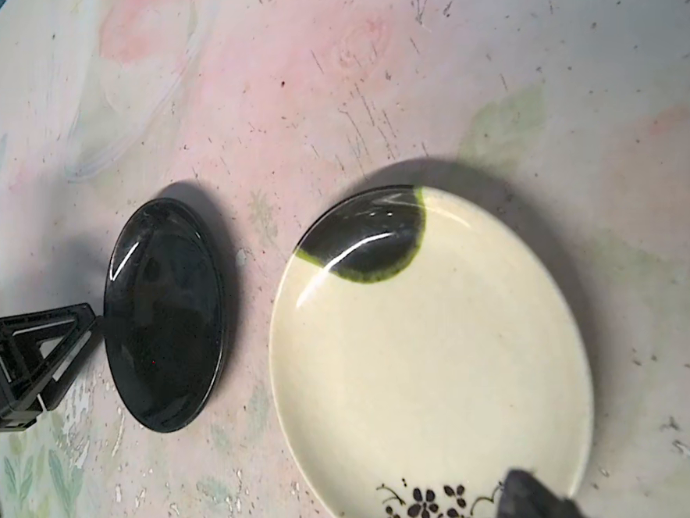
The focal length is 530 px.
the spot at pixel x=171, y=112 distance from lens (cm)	38
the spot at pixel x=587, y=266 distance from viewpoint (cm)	22
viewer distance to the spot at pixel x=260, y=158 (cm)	33
